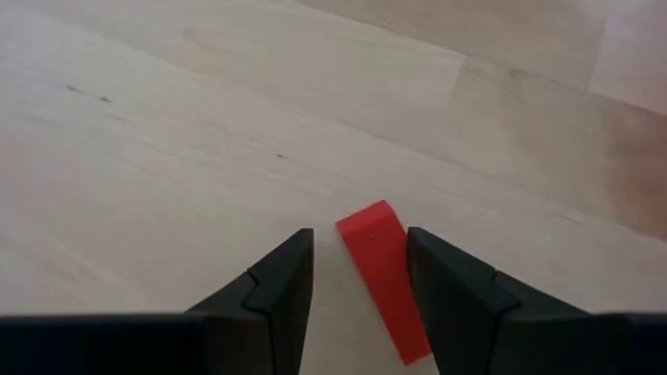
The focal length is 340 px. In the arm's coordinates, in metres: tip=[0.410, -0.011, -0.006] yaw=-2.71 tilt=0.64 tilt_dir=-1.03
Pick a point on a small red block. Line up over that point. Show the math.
Small red block: pixel (383, 276)
Spot straight below the gripper: (364, 245)
Offset right in the image ≈ 0.005 m
Offset up in the image ≈ -0.010 m
Image right, in the arm's axes = (cos(yaw), sin(yaw)) = (cos(-2.71), sin(-2.71)) = (-0.908, -0.418)
Image up, in the arm's axes = (-sin(yaw), cos(yaw)) = (0.418, -0.908)
Move = offset right × image right + offset up × image up = 0.005 × (-0.908, -0.418) + (-0.010) × (0.418, -0.908) = (-0.009, 0.007) m
New position = tip + move = (0.410, -0.011) + (-0.009, 0.007) = (0.401, -0.004) m
Length of the move = √((-0.009)² + 0.007²) = 0.011 m
Lined up already (within 0.02 m)? 0.011 < 0.02, so yes
